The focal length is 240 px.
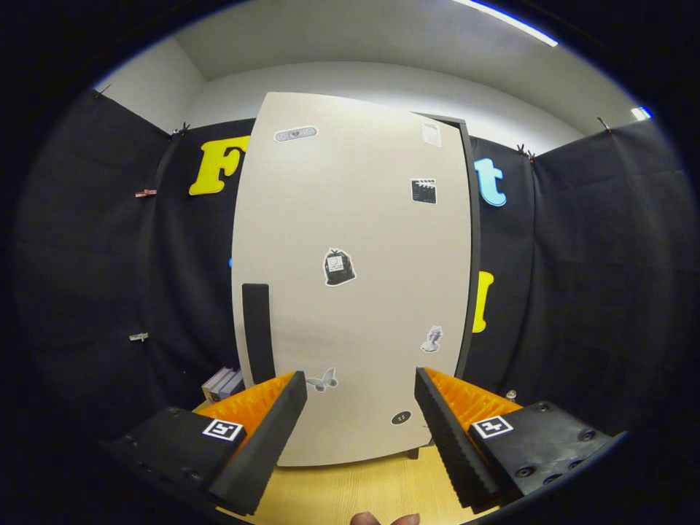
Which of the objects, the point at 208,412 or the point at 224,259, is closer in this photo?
the point at 208,412

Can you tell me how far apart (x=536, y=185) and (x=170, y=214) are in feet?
5.80

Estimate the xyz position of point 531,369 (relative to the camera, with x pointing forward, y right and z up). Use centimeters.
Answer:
(86.8, 95.3, -64.0)

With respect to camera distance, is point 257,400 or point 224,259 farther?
point 224,259

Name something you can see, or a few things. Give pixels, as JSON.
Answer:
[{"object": "dark vertical handle", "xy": [257, 331]}, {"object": "light wooden tabletop", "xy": [362, 484]}, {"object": "tall cream shoe cabinet", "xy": [355, 240]}]

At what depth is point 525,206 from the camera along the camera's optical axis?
967 mm

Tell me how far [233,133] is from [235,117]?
0.529ft

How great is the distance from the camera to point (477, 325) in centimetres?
98.0

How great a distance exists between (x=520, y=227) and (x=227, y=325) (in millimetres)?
1407

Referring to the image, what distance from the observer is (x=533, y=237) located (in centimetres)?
97.7

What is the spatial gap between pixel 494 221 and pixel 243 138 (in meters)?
1.20

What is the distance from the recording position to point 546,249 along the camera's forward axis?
912 mm

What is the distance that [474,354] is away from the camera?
0.98 meters

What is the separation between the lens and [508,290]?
978 mm

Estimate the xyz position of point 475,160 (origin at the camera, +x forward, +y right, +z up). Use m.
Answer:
(0.968, 0.609, 0.593)

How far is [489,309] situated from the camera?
0.98m

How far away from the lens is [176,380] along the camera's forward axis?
671 mm

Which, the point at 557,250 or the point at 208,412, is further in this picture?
the point at 557,250
